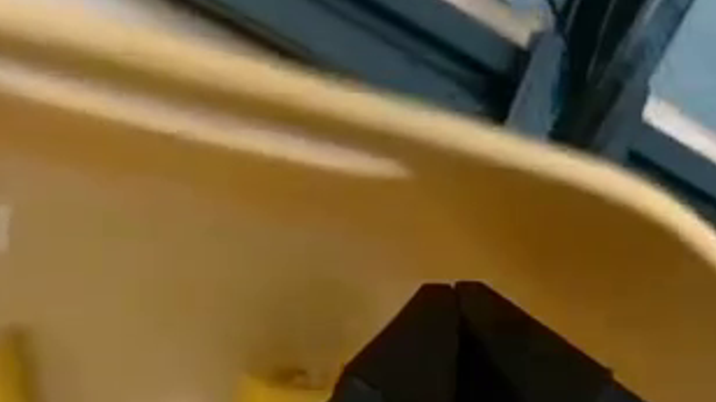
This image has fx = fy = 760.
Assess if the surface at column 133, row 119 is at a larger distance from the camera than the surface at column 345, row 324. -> No.
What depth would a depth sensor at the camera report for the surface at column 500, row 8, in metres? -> Roughly 0.137 m.
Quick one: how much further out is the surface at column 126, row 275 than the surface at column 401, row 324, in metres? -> 0.042 m.
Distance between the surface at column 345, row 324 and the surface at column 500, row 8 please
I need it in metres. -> Close to 0.065 m.
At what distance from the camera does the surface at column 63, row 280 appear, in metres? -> Approximately 0.126 m.
